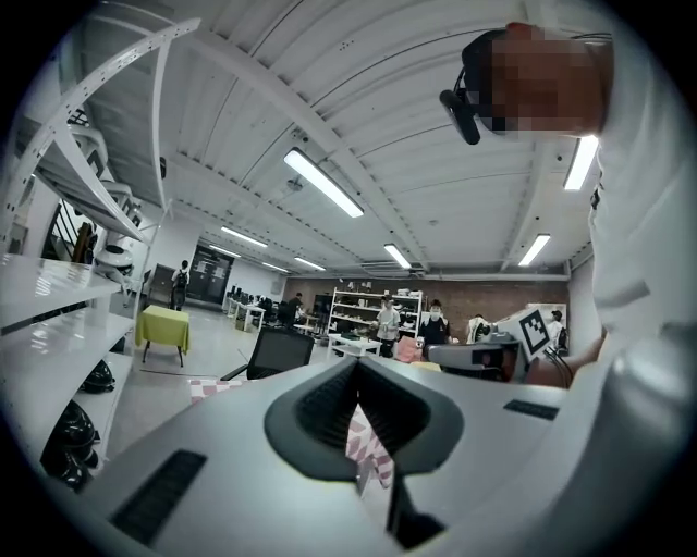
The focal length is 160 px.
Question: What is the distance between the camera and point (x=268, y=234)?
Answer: 4.37 meters.

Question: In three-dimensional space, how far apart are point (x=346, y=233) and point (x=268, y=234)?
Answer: 2.40 meters.

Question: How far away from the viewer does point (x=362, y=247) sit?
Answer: 4.27 meters.

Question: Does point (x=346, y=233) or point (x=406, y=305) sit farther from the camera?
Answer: Point (x=406, y=305).

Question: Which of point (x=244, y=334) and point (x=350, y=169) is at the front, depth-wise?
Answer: Point (x=350, y=169).

